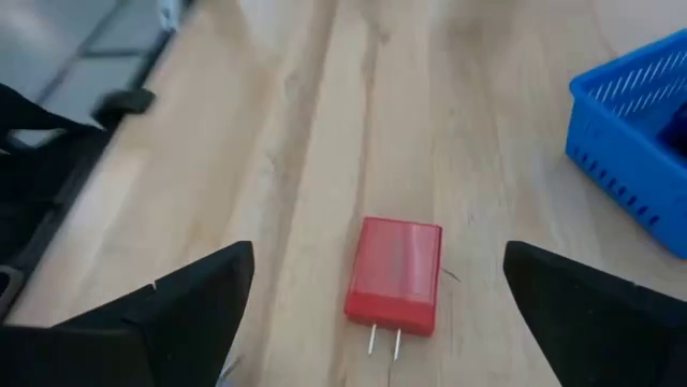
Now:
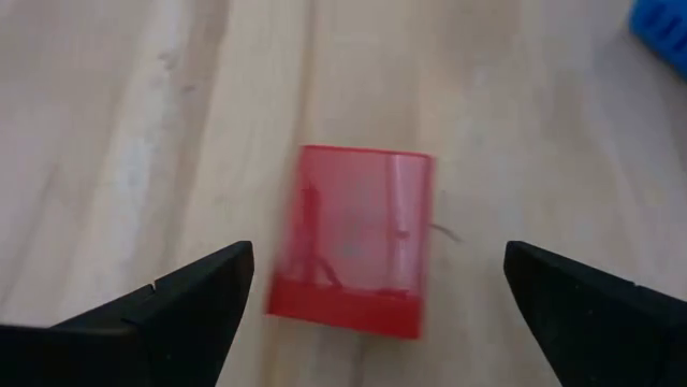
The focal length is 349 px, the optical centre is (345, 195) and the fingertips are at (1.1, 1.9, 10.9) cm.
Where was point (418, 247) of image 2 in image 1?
[433, 278]
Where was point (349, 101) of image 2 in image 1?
[390, 191]
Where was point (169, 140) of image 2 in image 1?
[272, 208]
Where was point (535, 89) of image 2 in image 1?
[507, 188]
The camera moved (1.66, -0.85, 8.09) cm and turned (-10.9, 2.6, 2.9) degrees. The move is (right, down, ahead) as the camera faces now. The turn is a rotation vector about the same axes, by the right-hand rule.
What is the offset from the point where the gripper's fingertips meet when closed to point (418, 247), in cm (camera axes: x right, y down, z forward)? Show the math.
Same point in image 1: (433, 278)
Lens distortion: small
With the camera's turn undone = (433, 278) rotated by (10.9, -2.6, -2.9) degrees = (417, 206)
Shift in y = 206 - 247 = -41 px
Pixels from centre = 206 - 195 = 11 px
Depth = (focal length * move down - pixels from centre * move ahead) / shift = (349 * (-0.85) - 11 * 8.09) / (-41) = (-296.65 - 88.99) / (-41) = -385.64 / (-41) = 9.4 cm
Right of the camera = (x - centre x) * depth / focal length = (418 - 345) * 9.4 / 349 = 2.0 cm
Down from the camera = (y - centre y) * depth / focal length = (247 - 195) * 9.4 / 349 = 1.4 cm
From the fingertips = (right, down, depth) - fingertips = (2.0, 1.4, 9.4) - (1.1, 1.9, 10.9) = (0.9, -0.5, -1.5) cm
Between the fingers? yes
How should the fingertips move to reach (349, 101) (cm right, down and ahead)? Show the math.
Same point in image 1: (390, 191)
Lens distortion: small
With the camera's turn undone = (390, 191) rotated by (10.9, -2.6, -2.9) degrees = (373, 122)
Shift in x = 373 - 349 = 24 px
Pixels from centre = 373 - 345 = 28 px
Depth = (focal length * move right - pixels from centre * move ahead) / shift = (349 * 1.66 - 28 * 8.09) / 24 = (579.34 - 226.52) / 24 = 352.82 / 24 = 14.7 cm
Right of the camera = (x - centre x) * depth / focal length = (349 - 345) * 14.7 / 349 = 0.2 cm
Down from the camera = (y - centre y) * depth / focal length = (101 - 195) * 14.7 / 349 = -4.0 cm
From the fingertips = (right, down, depth) - fingertips = (0.2, -4.0, 14.7) - (1.1, 1.9, 10.9) = (-0.9, -5.9, 3.8) cm
Between the fingers? no
